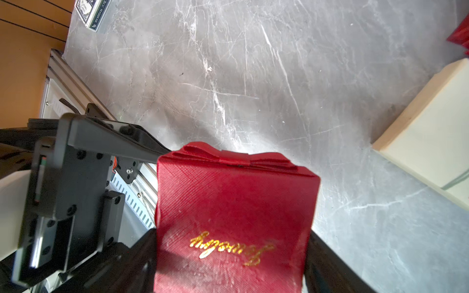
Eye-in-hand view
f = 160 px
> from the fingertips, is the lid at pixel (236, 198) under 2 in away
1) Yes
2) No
1
